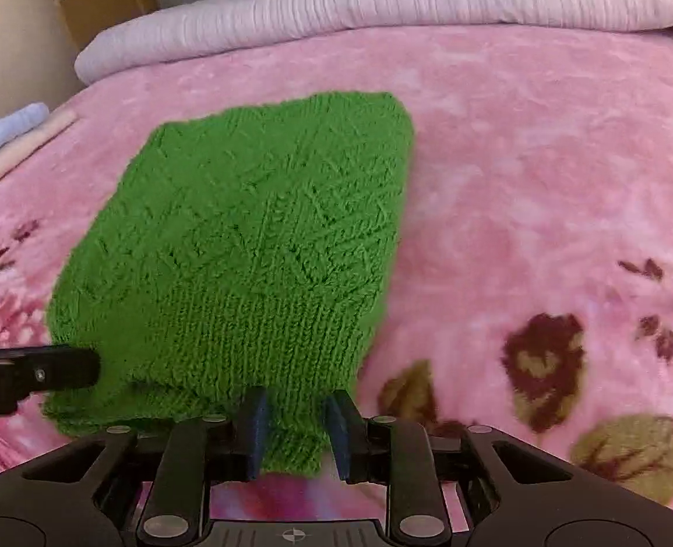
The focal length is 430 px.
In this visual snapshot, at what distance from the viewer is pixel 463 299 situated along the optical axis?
0.224 metres

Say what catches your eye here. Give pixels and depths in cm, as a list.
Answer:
- pink floral blanket [556,173]: 29.9 cm
- folded lilac quilt [382,4]: 69.7 cm

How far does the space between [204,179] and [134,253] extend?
2.60 inches

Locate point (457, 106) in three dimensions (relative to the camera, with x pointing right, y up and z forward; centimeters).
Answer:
(13.1, 17.7, 42.5)

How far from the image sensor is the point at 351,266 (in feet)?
0.669

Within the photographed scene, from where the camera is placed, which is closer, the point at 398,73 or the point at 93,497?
the point at 93,497

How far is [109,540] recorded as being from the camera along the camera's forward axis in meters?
0.046

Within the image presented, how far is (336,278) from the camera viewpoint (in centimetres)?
19.8

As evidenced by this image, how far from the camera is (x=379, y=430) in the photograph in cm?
9.7

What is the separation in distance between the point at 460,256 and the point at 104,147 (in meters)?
0.546

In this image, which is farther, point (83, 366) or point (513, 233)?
point (513, 233)

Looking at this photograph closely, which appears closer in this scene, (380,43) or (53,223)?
(53,223)

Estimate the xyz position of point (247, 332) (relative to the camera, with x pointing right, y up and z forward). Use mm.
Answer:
(-38, -25, 182)

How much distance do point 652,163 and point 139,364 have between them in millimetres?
403

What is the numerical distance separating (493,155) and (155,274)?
274 millimetres

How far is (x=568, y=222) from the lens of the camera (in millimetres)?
254

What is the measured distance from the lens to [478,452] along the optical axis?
7.9 cm

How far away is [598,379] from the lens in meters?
0.171
